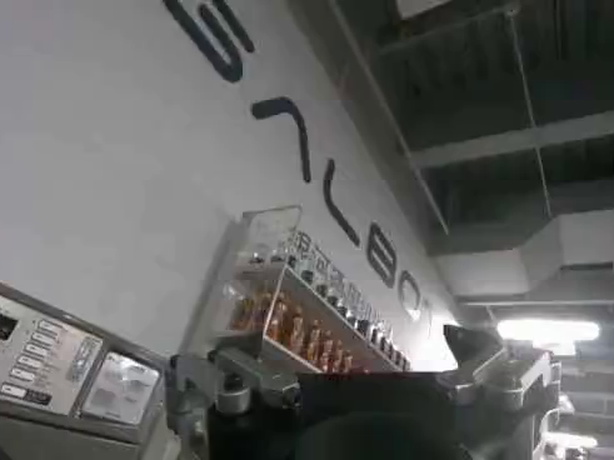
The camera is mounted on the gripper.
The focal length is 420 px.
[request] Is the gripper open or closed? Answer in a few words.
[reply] It looks open.
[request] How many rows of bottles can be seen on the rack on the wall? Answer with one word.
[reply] Two
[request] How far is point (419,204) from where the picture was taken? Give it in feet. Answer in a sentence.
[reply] The camera is 15.3 feet from point (419,204).
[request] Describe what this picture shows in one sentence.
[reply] A tilted view from a gripper looks up at a white wall with large dark lettering, a rack of small bottles with amber ones on the lower row, a machine's control panel at the left, and a dark ceiling with bright lights.
